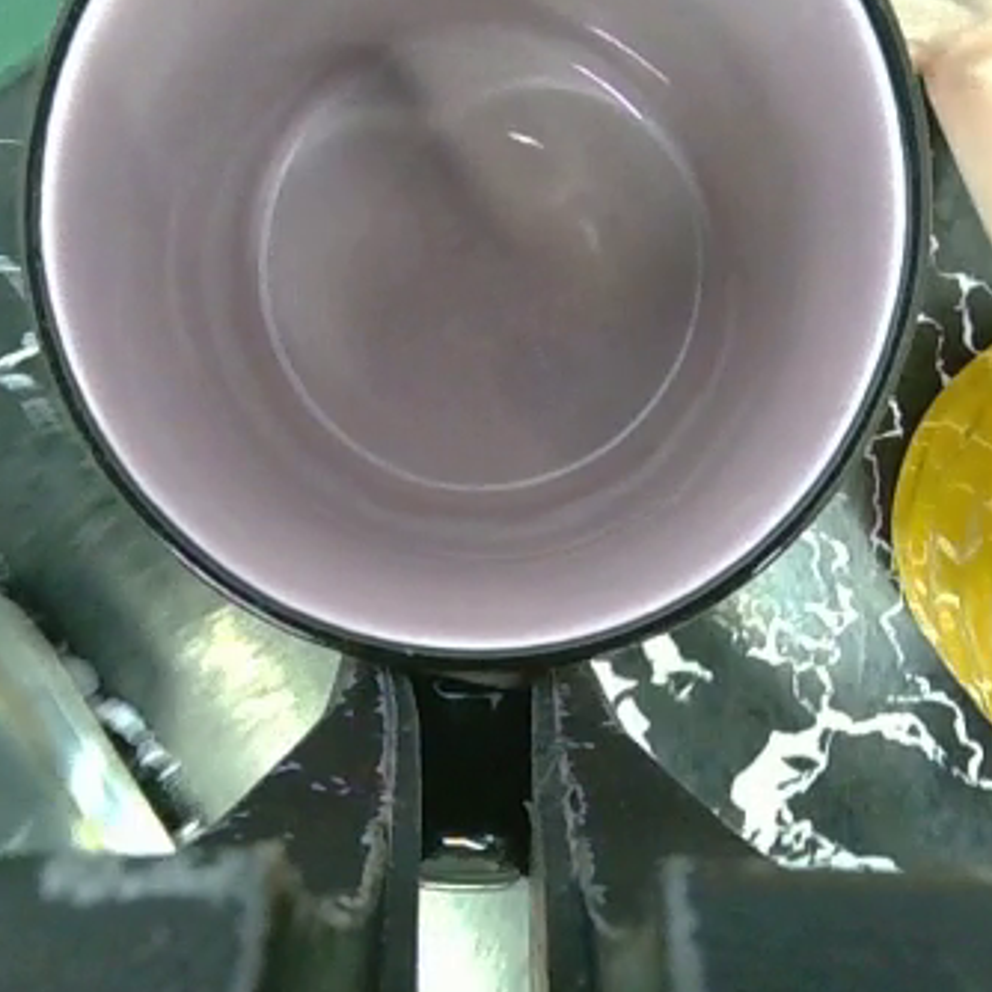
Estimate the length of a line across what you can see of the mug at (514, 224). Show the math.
True size ~ 8.3 cm
Edges: (28, 224), (922, 224)
Apparent size = 922 - 28 = 894 px
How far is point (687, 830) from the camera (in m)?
0.084
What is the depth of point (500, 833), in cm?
12.6
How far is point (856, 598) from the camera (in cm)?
24.3
